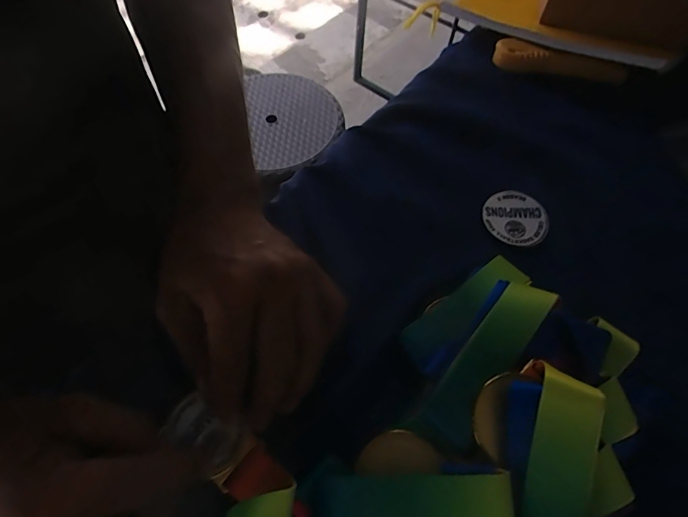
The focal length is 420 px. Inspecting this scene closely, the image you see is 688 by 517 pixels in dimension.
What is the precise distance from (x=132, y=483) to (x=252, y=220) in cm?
14.7

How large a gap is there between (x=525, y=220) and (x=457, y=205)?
4.9cm

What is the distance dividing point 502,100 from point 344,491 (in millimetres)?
325

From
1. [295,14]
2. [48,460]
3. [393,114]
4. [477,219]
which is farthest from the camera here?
[295,14]

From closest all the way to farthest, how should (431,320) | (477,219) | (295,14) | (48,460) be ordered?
(48,460), (431,320), (477,219), (295,14)

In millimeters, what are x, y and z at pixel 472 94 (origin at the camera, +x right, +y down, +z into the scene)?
(111, -142, 365)

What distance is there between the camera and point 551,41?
364 mm

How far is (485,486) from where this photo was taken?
20.3cm

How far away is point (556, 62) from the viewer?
36.1cm

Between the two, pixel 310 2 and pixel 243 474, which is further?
pixel 310 2

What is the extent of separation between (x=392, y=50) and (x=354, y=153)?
162.8 cm

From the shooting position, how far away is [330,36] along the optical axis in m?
1.999

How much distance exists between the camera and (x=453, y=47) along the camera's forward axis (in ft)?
1.262

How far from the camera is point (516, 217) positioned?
30.9 cm

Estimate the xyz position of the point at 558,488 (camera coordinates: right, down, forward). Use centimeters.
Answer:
(10.0, 10.7, 19.7)

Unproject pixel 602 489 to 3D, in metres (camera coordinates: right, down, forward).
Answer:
(0.121, 0.108, 0.198)

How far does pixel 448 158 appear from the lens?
340 millimetres

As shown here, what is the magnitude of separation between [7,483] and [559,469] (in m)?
0.238

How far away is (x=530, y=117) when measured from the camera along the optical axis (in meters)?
0.354

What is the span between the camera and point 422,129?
353mm

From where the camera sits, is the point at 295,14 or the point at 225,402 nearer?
the point at 225,402

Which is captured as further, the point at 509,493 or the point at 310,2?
the point at 310,2
